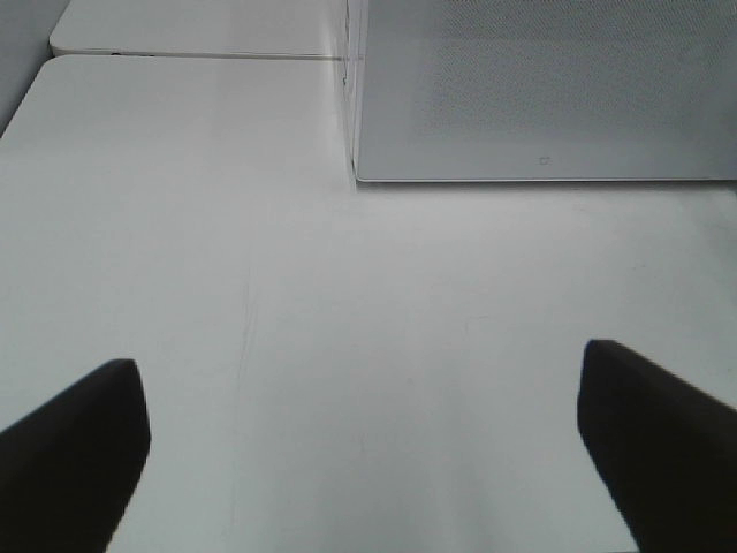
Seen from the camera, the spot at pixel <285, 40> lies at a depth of 28.2 in.
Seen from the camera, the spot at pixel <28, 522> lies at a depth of 3.2 in.
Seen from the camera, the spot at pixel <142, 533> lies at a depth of 12.8 in.
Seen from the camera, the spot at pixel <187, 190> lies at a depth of 20.7 in.
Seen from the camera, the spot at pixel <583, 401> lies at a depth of 4.8 in.
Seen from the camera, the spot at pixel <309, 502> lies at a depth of 13.4 in.
